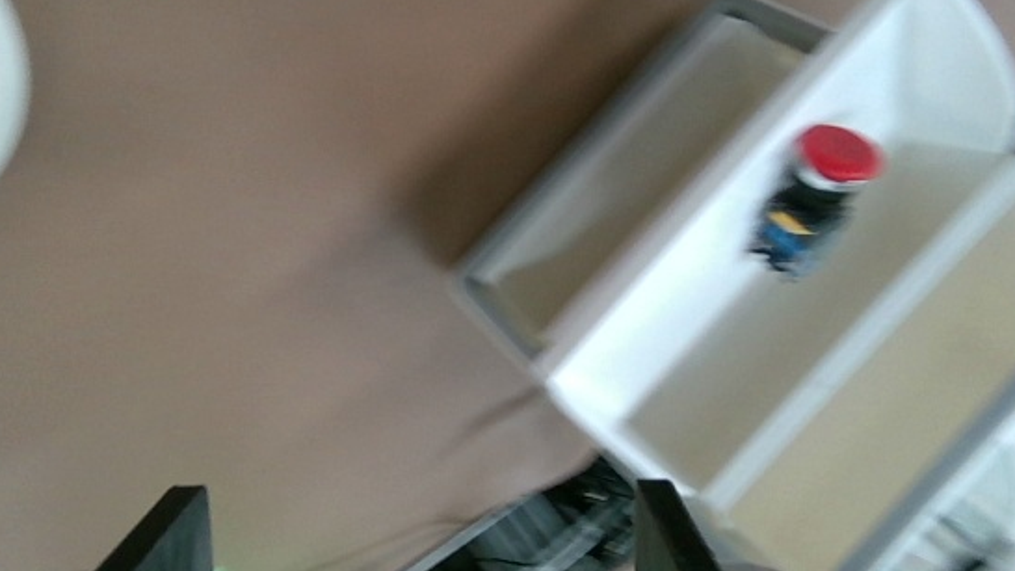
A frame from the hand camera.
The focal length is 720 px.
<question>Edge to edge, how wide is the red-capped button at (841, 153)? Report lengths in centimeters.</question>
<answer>3.9 cm</answer>
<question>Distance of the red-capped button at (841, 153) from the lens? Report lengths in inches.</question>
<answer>13.4 in</answer>
